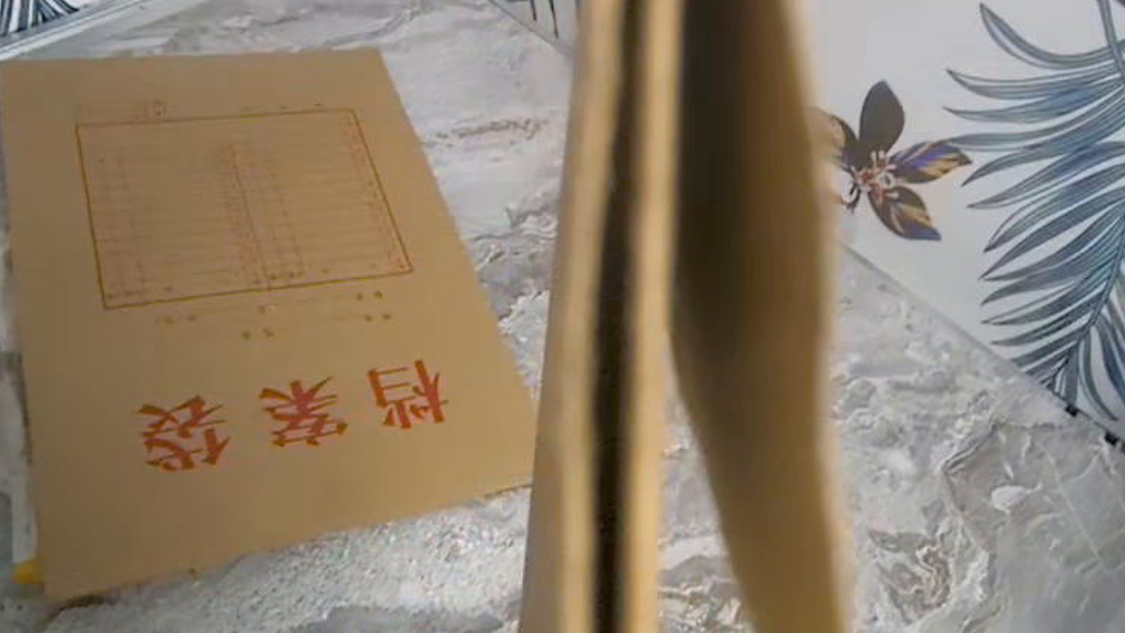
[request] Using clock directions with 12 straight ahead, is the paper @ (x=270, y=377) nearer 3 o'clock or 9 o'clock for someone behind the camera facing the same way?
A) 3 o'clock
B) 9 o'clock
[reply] B)
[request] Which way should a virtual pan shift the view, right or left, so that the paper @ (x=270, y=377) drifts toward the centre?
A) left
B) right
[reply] A)
